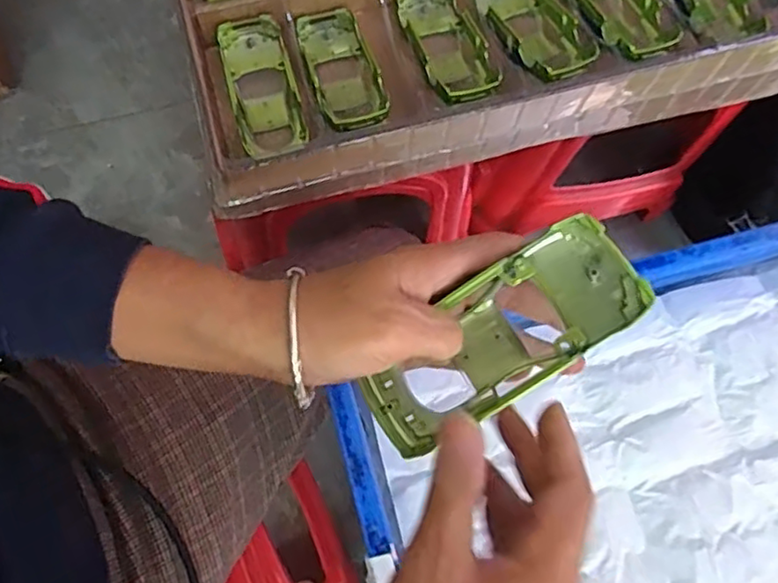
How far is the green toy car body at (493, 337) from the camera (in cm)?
29.3
